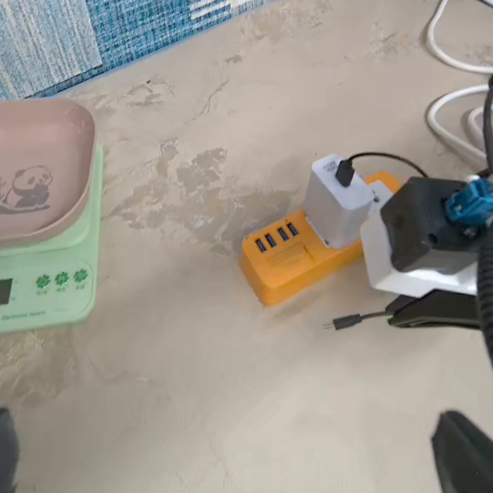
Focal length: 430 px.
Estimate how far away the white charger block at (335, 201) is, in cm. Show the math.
Real span ≈ 5.5 cm
Endpoints: (311, 226), (360, 177)
Span in pixels = sqrt((360 - 311)^2 + (226 - 177)^2) = 69 px
Depth = focal length * real span / span in pixels = 430 * 5.5 / 69 = 34.3 cm
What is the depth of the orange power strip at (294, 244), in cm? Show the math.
Real span ≈ 5.5 cm
Endpoints: (281, 220), (316, 282)
Span in pixels = sqrt((316 - 281)^2 + (282 - 220)^2) = 71 px
Depth = focal length * real span / span in pixels = 430 * 5.5 / 71 = 33.3 cm
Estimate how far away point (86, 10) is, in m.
0.513
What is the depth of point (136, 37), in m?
0.571
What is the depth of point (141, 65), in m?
0.543
